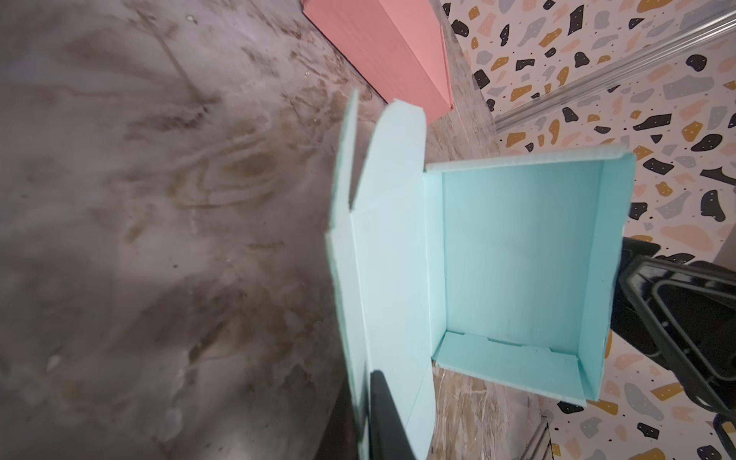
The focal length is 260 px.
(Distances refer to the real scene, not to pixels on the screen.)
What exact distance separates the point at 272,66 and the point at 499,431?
42.6 cm

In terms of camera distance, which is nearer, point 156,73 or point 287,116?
point 156,73

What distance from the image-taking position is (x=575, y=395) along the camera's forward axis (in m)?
0.166

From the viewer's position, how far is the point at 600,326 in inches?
6.28

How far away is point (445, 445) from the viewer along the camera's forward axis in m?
0.215

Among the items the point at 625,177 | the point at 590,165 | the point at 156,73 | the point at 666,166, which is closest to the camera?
the point at 156,73

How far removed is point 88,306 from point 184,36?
10.3 centimetres

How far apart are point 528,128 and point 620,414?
2.206 ft

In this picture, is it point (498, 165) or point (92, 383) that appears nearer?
point (92, 383)

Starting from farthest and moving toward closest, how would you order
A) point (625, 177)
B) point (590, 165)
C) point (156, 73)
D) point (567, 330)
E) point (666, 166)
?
point (666, 166) > point (567, 330) > point (590, 165) > point (625, 177) > point (156, 73)

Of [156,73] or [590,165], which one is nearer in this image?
[156,73]

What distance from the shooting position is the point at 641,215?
570mm

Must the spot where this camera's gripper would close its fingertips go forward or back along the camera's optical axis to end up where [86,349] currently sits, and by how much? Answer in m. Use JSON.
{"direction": "back", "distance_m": 0.022}

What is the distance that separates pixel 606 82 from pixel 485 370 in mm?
818

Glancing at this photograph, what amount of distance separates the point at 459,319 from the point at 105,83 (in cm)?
24.7

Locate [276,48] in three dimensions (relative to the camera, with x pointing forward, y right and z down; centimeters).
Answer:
(14.6, -4.9, -10.2)

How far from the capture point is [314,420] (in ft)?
0.406

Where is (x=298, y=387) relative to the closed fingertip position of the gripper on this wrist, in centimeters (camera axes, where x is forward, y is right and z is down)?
(2.6, -2.9, 1.2)

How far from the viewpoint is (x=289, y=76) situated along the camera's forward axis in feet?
0.490

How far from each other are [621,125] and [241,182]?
877 millimetres

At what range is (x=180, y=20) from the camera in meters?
0.108

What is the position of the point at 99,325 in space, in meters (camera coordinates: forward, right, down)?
(0.075, -0.077, 0.023)

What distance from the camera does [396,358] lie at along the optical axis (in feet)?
0.435

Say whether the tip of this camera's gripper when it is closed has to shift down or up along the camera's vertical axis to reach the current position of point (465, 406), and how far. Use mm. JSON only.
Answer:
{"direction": "down", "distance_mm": 104}

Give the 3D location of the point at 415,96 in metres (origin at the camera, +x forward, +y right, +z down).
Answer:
(0.232, 0.047, -0.122)

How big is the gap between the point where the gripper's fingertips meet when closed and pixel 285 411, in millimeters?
43

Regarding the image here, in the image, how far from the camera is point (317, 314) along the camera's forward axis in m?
0.136
